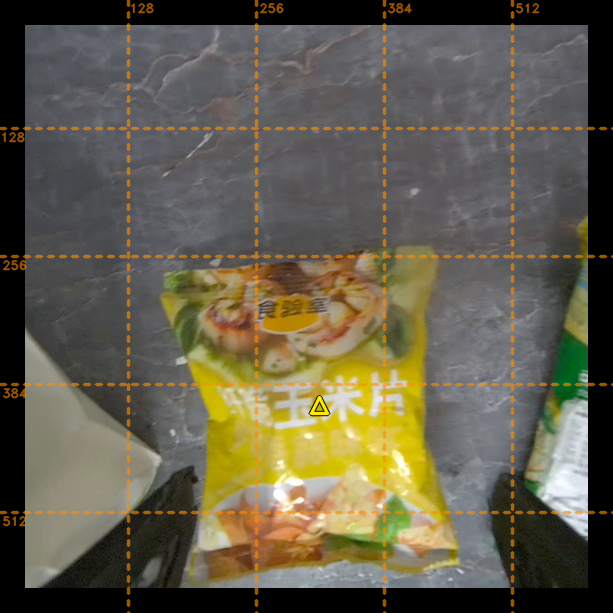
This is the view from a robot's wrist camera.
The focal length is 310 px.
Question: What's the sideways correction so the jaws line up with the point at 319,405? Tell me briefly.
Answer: 0.009 m to the left.

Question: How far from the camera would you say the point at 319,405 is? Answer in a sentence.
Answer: I'd say 0.128 m.

